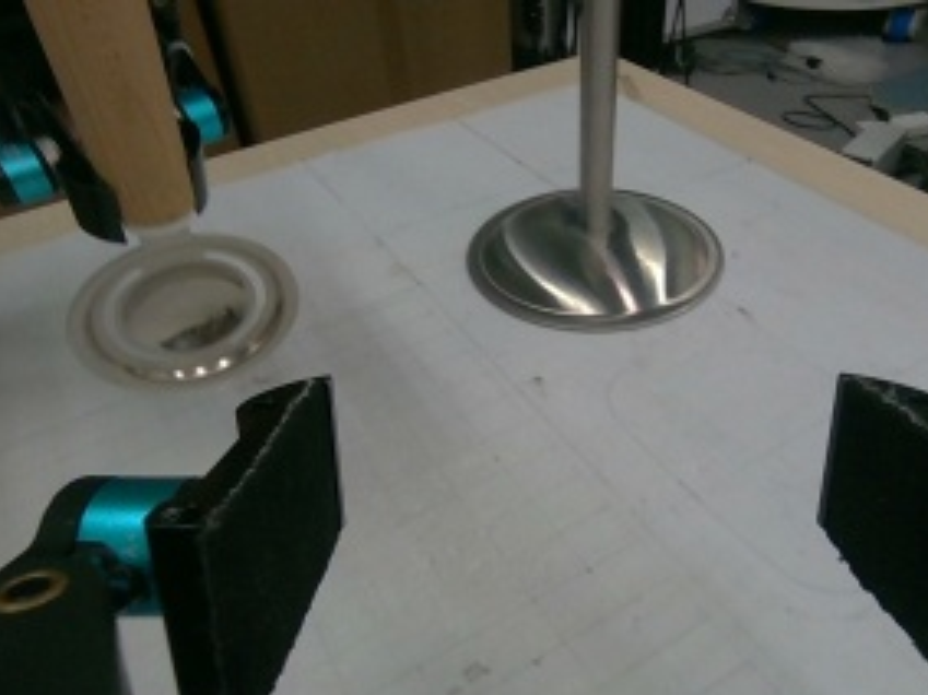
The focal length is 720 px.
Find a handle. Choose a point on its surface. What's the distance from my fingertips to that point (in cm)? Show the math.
Where the fingertips would meet: pixel (564, 434), depth ~ 11.2 cm
Handle: pixel (96, 34), depth ~ 15.4 cm
Ahead = object depth - fingertip depth = 15.4 - 11.2 = 4.2 cm
Right of the fingertips ~ -9.8 cm
Down from the fingertips ~ -8.5 cm
Distance = sqrt(ahead**2 + right**2 + down**2) = sqrt(4.2**2 + (-9.8)**2 + (-8.5)**2) = 13.6 cm
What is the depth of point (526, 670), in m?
0.240
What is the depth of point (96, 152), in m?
0.175
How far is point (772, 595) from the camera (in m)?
0.255
